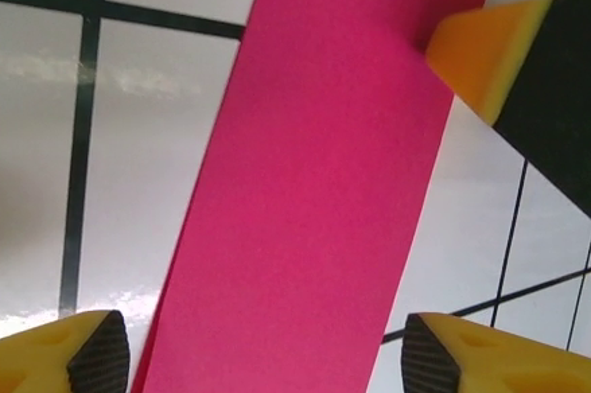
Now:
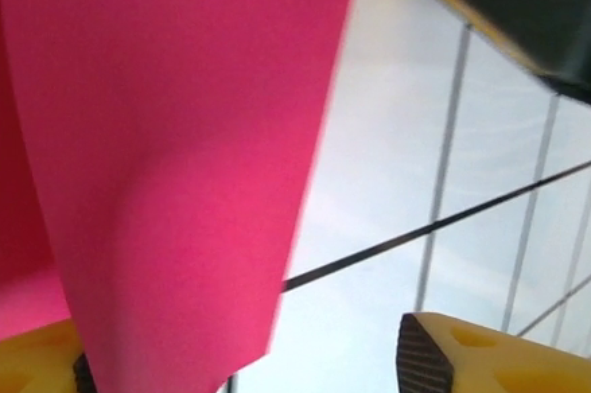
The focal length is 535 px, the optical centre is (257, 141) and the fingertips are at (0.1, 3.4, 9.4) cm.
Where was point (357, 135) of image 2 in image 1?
[442, 229]
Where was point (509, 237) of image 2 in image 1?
[561, 316]
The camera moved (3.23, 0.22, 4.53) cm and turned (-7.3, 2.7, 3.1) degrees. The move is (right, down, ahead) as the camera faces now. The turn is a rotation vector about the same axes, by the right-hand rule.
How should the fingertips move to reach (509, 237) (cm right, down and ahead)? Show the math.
Match in image 1: (561, 316)
Lens distortion: small, but the parallax is too slight for a reliable depth
Estimated depth: about 26.8 cm
Right of the camera: about 12.8 cm
Down from the camera: about 4.8 cm
Offset = (right, down, depth) - fingertips = (12.8, 4.8, 26.8) - (0.1, 3.4, 9.4) = (12.7, 1.4, 17.4) cm
Between the fingers? no
